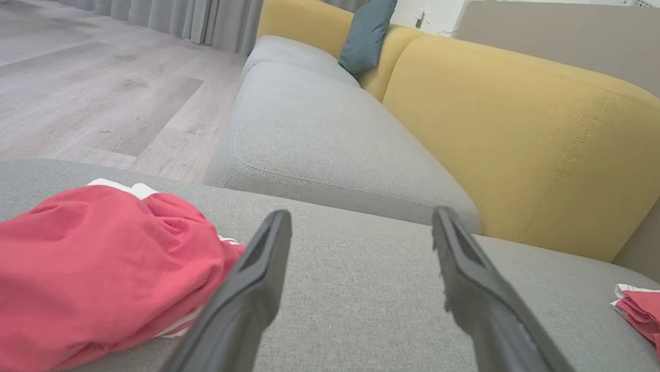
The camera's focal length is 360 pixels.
<question>Is the camera more than 10 cm away from pixel (186,255)? (yes/no)</question>
<answer>Yes</answer>
<question>Is the camera more than 410 cm away from pixel (192,90)? (yes/no)</question>
<answer>No</answer>
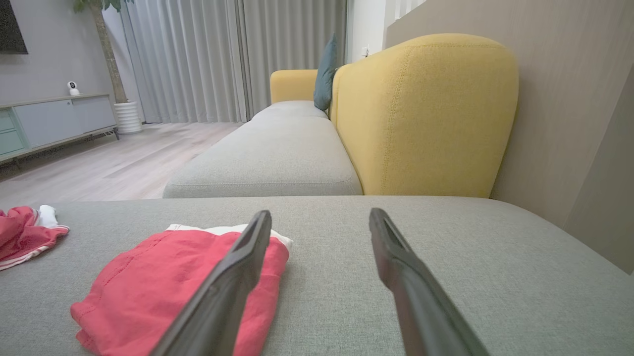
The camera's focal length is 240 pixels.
<question>Is the camera more than 80 cm away from pixel (168,162)? (yes/no)</question>
<answer>Yes</answer>
<question>Is the camera more than 80 cm away from pixel (474,100)? (yes/no)</question>
<answer>No</answer>
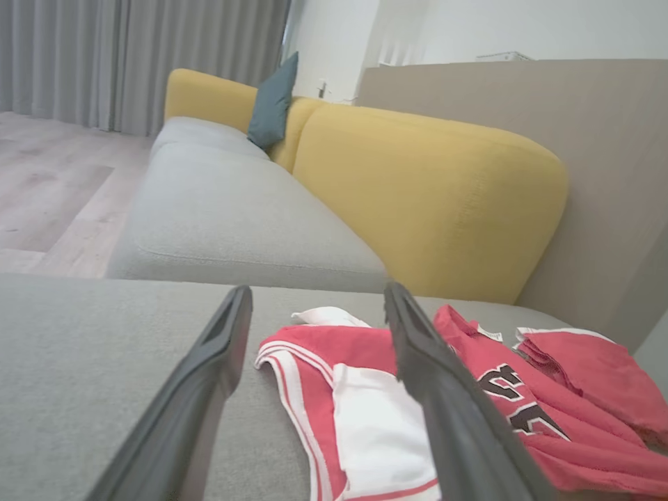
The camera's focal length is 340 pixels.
<question>Is the camera more than 54 cm away from pixel (598,415)? (yes/no)</question>
<answer>No</answer>
<question>Is the camera more than 10 cm away from pixel (298,388)? (yes/no)</question>
<answer>Yes</answer>
